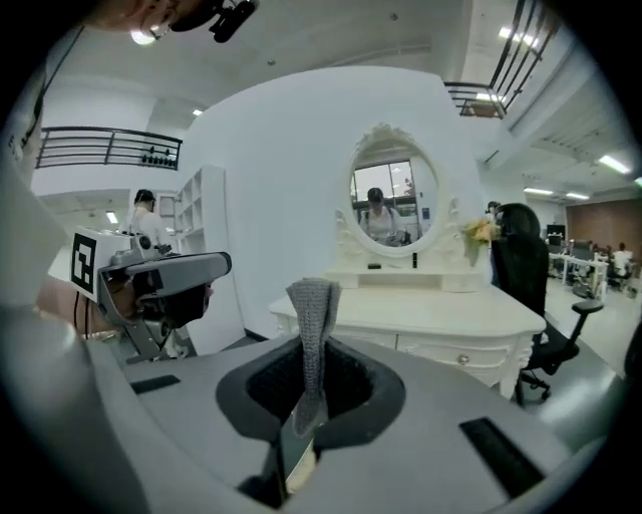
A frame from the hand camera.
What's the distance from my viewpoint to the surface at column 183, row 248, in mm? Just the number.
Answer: 1628
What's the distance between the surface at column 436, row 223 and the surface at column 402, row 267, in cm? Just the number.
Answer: 27.0
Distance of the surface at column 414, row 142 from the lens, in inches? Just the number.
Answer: 22.4
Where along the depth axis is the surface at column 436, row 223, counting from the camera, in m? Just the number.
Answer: 0.596
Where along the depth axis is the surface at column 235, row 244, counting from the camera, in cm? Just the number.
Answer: 134.7
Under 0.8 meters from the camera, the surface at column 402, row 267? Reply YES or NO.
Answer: YES
